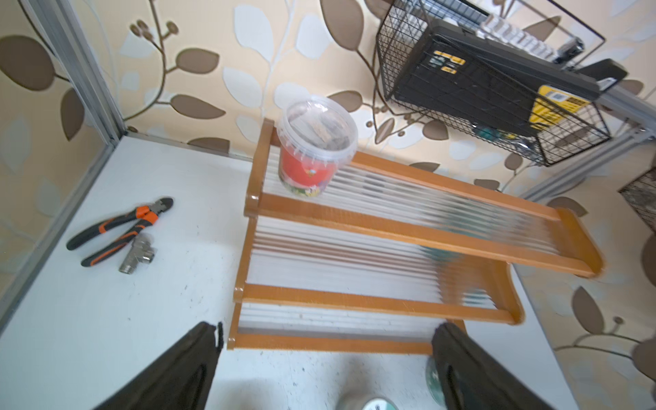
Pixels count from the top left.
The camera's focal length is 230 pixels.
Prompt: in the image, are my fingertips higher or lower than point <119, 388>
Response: The fingertips are higher in the image.

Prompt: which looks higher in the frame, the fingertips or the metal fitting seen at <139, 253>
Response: The metal fitting seen at <139, 253> is higher in the frame.

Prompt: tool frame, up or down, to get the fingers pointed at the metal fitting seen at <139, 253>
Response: Go down.

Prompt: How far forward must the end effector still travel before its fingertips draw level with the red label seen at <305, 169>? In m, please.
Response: Roughly 0.122 metres.

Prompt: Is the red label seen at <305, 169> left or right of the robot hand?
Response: Hmm, left.

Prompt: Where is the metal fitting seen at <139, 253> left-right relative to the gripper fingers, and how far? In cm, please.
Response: Close to 32.2 centimetres left.

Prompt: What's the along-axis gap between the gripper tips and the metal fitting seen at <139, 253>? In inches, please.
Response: I'd say 9.9 inches.

